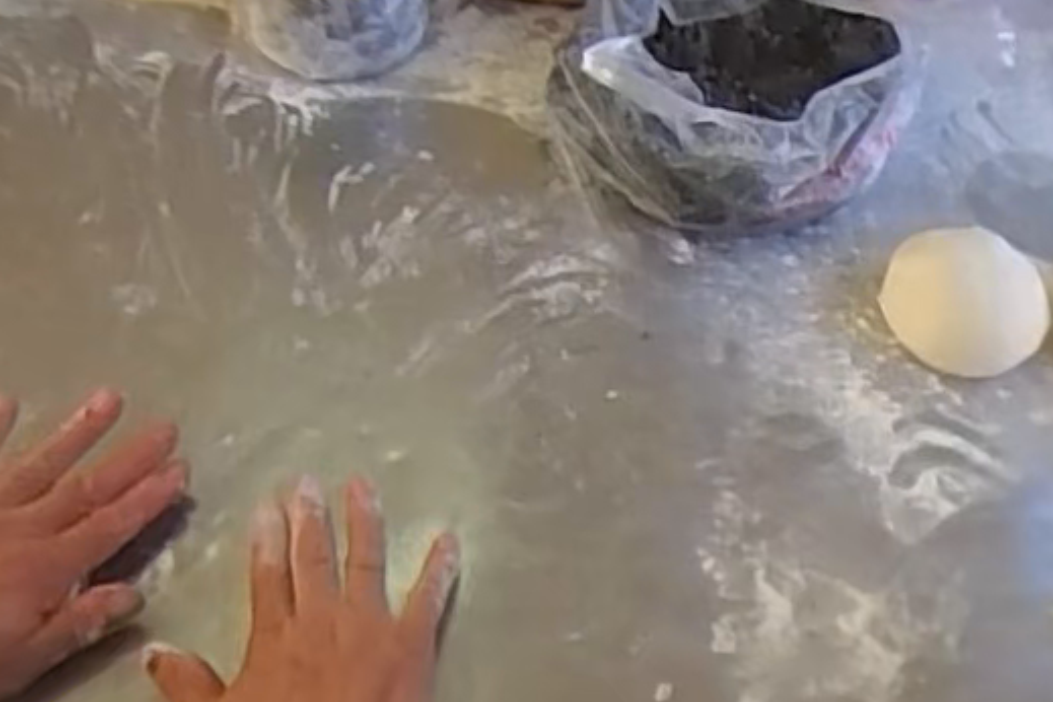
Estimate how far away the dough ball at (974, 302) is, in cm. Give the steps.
Edges: (878, 303), (1049, 303)
Physical size ~ 11.2 cm
Size in the image = 1049 - 878 = 171 px
Focal length ~ 1180 px
Distance from the camera = focal length * physical size / size in the image = 1180 * 11.2 / 171 = 77.3 cm
